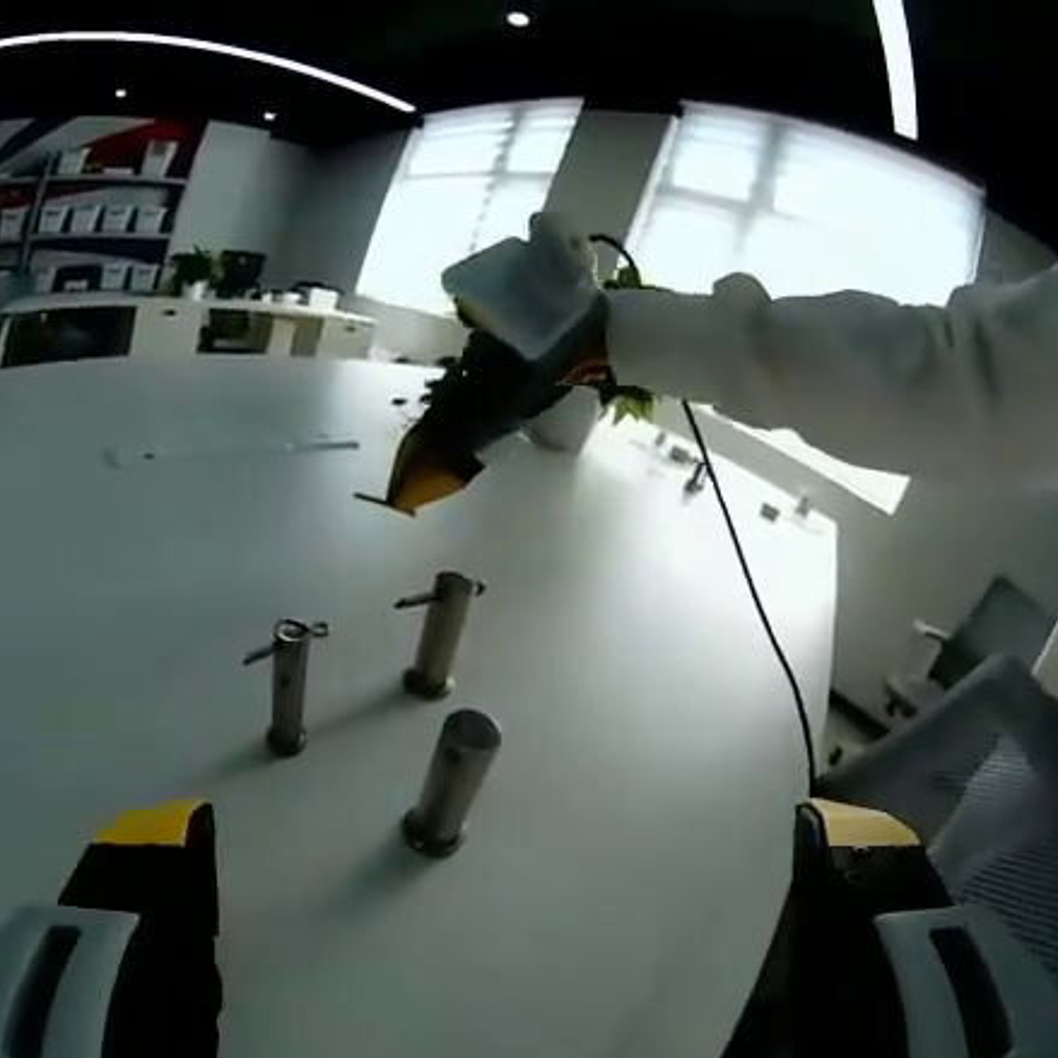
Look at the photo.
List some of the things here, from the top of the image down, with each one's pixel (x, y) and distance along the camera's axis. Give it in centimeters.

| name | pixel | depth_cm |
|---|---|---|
| white storage box | [150, 220] | 305.1 |
| green potted plant | [194, 273] | 232.5 |
| metal cylindrical pin | [449, 601] | 23.4 |
| metal cylindrical pin | [290, 647] | 17.2 |
| metal cylindrical pin | [468, 743] | 15.6 |

